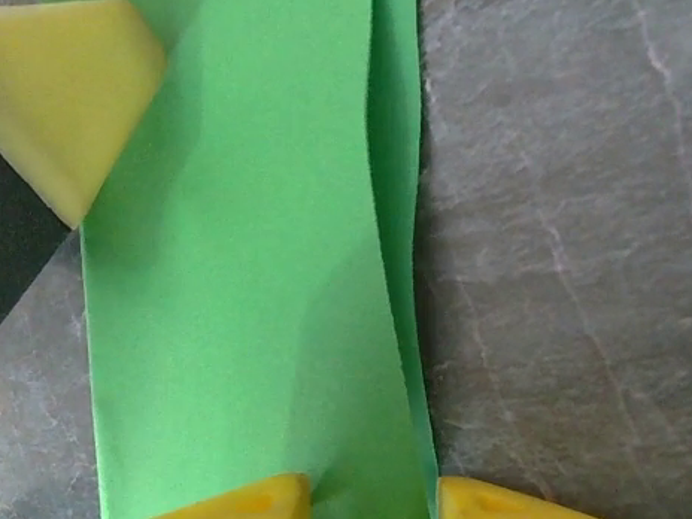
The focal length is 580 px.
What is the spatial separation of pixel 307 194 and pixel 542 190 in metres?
0.041

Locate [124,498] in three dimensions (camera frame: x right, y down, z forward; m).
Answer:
(-0.055, 0.060, 0.146)

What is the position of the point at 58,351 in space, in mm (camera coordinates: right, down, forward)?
(-80, 26, 164)

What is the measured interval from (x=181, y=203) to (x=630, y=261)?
0.086m

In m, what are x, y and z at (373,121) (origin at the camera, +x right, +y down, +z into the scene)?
(0.004, -0.022, 0.092)

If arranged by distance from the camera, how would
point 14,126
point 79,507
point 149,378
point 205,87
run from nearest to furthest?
point 14,126 → point 205,87 → point 149,378 → point 79,507

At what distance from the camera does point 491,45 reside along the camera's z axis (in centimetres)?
8.0

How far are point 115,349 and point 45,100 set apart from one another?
2.58 inches

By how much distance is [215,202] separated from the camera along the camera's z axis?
0.116 meters

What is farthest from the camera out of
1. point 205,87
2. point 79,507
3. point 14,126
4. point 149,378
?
point 79,507

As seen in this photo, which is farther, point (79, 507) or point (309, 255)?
point (79, 507)

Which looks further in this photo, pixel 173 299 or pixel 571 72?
pixel 173 299

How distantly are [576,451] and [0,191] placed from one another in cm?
9.7

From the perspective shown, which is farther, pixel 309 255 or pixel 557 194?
pixel 309 255

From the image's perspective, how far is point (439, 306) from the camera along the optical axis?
0.089 meters

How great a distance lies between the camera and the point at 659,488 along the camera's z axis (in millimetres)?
71

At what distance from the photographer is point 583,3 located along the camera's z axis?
72mm

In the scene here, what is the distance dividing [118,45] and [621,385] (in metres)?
0.101

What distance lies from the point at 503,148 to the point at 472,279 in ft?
0.063

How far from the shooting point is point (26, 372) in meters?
0.178

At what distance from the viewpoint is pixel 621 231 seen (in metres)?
0.071

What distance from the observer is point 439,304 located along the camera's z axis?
89 millimetres

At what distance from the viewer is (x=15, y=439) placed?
18.9 centimetres
